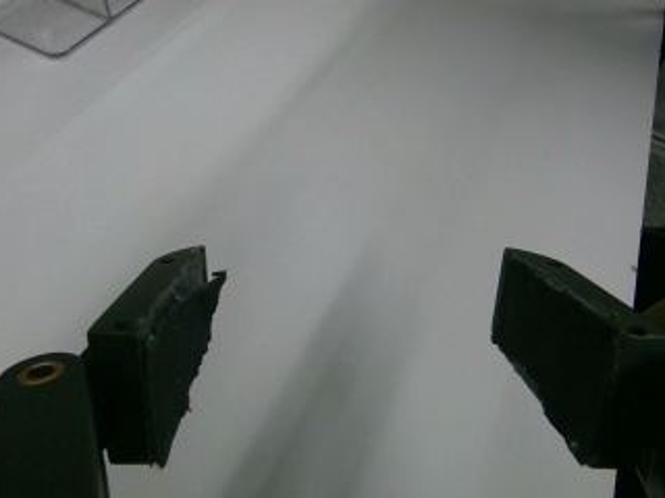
Input: Which of the two, the spot at pixel (375, 98) or the spot at pixel (510, 428), is further from the camera?
[a] the spot at pixel (510, 428) [b] the spot at pixel (375, 98)
Output: b
Input: Between the spot at pixel (499, 326) and the spot at pixel (269, 256), which is nearer the lens?
[a] the spot at pixel (269, 256) [b] the spot at pixel (499, 326)
Output: b
Input: i need the depth for the spot at pixel (464, 79)
[a] 10.7 in [b] 50.3 in [c] 23.2 in
Output: a
Input: how far is it the spot at pixel (269, 256) to the spot at pixel (375, 98)
[a] 4.6 in [b] 2.7 in
Output: a
Input: If I'm looking through this camera, how far away is the spot at pixel (431, 355)?
[a] 0.7 in [b] 3.2 in [c] 7.0 in [d] 1.5 in
Output: c
